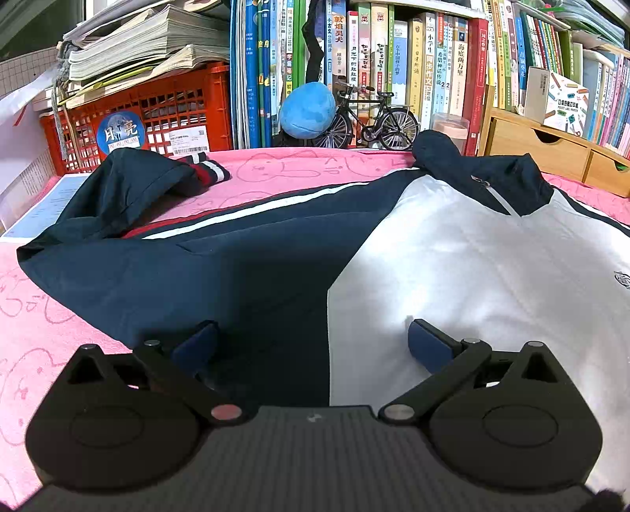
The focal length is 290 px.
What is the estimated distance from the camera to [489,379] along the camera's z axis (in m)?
0.078

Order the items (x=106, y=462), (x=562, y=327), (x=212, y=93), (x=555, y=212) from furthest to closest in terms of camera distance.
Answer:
(x=212, y=93) > (x=555, y=212) > (x=562, y=327) > (x=106, y=462)

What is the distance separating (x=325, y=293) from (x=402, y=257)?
0.059 metres

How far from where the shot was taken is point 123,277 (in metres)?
0.143

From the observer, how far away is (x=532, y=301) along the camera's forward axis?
15.1cm

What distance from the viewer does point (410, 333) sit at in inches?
5.06

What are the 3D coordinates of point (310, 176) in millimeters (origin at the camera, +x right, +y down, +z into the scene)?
(-4, -85, 310)

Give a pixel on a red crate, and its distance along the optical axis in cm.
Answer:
(158, 114), 32.9 cm

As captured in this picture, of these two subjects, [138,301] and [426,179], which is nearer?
[138,301]

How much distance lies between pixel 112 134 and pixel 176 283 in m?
0.364

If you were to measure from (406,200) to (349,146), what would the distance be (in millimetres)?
188

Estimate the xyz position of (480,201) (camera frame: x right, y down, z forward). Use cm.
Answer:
(16.1, -5.3, 25.1)

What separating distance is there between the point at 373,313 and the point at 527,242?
0.166 meters

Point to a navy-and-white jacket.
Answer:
[354,244]

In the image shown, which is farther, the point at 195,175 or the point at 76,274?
the point at 195,175

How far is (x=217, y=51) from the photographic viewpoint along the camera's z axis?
0.944 feet

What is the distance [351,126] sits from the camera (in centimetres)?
37.6

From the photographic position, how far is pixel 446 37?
298 mm

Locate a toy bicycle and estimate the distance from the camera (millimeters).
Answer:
[374,118], 378 millimeters

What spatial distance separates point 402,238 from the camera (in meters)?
0.198
